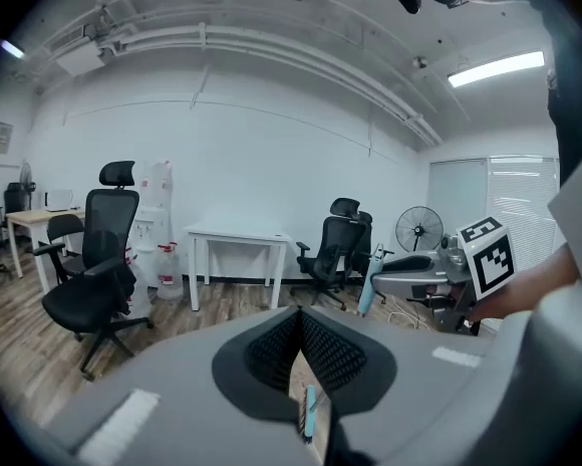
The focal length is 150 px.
**Question:** whats closer to the camera the spot at (401, 195) or the spot at (282, 103)
Answer in JSON.
**Answer:** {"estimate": "spot at (282, 103)"}

**Question:** What is the direct line distance between the spot at (401, 195) and the spot at (244, 175)? (Unit: meters) Answer in JSON.
**Answer:** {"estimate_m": 2.49}

**Question:** Give me the depth of the spot at (260, 204). (Unit: meters) Answer in JSON.
**Answer:** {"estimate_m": 1.65}

**Question:** Estimate the distance from the camera to the spot at (387, 318). (Unit: meters) Answer in JSON.
**Answer:** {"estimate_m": 1.35}

**Question:** Now find how far the spot at (282, 103) is from the spot at (387, 318). (Unit: meters) Answer in JSON.
**Answer:** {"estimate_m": 2.73}

**Question:** what is distance of the spot at (298, 164) to the camera
(Unit: meters) Answer in JSON.
**Answer:** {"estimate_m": 1.68}

**Question:** is the camera less than 1 m away from the spot at (244, 175)
Answer in JSON.
**Answer:** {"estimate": false}

